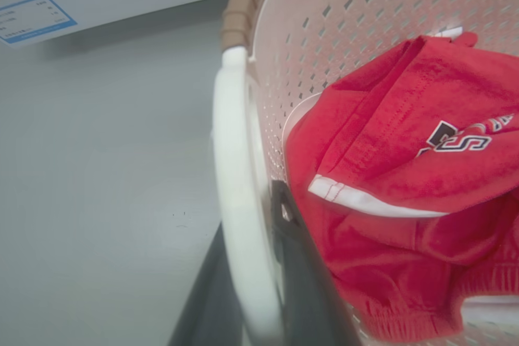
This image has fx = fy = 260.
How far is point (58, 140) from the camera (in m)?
0.232
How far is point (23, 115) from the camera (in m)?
0.234
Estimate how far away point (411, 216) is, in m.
0.156
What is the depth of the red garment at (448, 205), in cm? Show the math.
Actual size ≈ 18.2 cm
Edge pixels: (430, 37), (462, 326)
Apparent size = √((462 - 430)² + (326 - 37)²) = 291 px
Distance = focal length · actual size / apparent size = 260 · 18.2 / 291 = 16.3 cm
